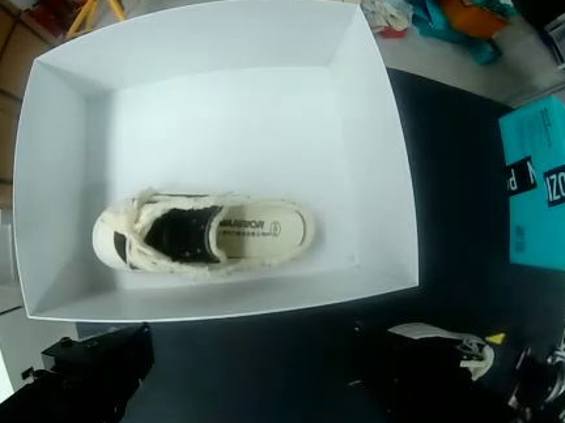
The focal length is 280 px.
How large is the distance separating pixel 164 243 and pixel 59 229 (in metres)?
0.14

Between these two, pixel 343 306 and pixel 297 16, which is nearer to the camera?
pixel 297 16

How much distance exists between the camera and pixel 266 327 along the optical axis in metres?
0.33

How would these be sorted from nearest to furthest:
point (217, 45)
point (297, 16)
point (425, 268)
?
point (297, 16) < point (217, 45) < point (425, 268)

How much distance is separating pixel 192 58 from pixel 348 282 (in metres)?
0.33

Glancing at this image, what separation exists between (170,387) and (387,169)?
39.3 centimetres

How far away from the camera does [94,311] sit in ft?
0.68

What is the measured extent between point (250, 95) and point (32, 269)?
34.1 cm

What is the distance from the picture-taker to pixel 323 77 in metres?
0.37

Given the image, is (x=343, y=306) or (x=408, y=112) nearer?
(x=343, y=306)

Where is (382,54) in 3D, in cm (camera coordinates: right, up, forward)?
(54.7, 84.2, 123.3)

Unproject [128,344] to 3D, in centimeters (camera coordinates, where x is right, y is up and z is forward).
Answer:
(-5.3, -4.6, 7.7)

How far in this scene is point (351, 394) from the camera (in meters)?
0.34

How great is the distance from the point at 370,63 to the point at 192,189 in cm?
25.5

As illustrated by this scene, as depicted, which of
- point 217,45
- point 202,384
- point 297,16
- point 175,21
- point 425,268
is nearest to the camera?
point 175,21

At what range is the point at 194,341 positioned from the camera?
0.32 m

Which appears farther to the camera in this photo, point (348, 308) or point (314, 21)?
point (348, 308)

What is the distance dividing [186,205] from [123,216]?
2.86 inches

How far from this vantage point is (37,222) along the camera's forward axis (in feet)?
0.69

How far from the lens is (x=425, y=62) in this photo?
1.28 m

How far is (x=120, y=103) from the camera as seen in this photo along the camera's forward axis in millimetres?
328

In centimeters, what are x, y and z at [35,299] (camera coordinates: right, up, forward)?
(-25.1, -8.6, 18.7)

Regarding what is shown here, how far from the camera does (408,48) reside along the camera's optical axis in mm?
1271
